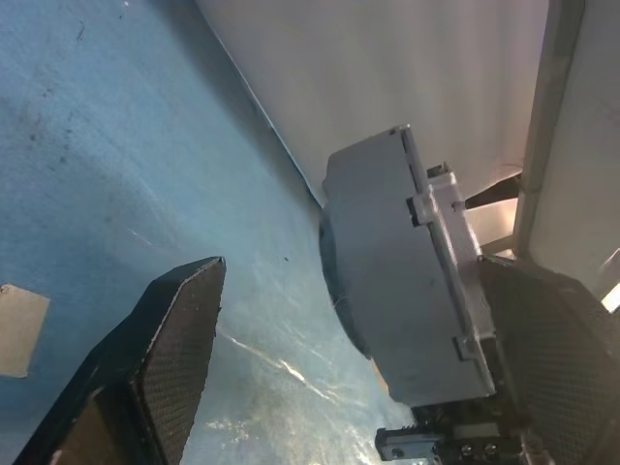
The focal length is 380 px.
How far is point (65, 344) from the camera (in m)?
0.116
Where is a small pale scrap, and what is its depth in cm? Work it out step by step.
Location: (22, 307)
Edge pixels: (24, 290), (24, 376)
Size in pixels = 376 - 290 = 86 px
Actual size ≈ 2.4 cm
Depth = focal length · actual size / size in pixels = 380 · 2.4 / 86 = 10.6 cm
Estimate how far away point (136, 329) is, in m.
0.066
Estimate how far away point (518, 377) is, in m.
0.084
